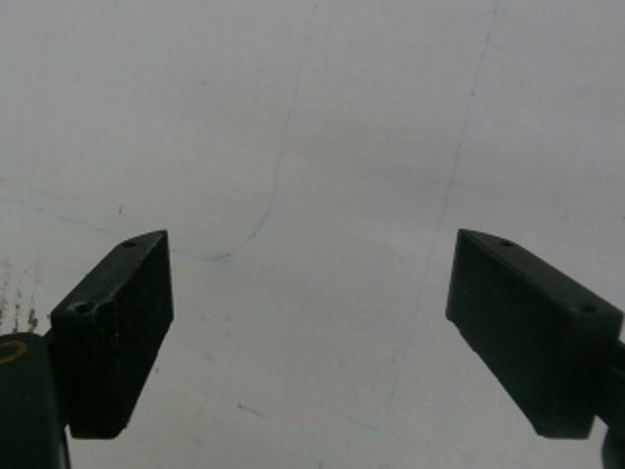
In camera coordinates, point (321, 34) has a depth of 0.18 metres.
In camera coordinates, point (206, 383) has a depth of 0.20 metres.
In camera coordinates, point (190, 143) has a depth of 0.20 metres.
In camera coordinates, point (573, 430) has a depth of 0.08 metres.
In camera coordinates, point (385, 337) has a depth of 0.19 metres.
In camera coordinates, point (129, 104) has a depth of 0.20 metres.
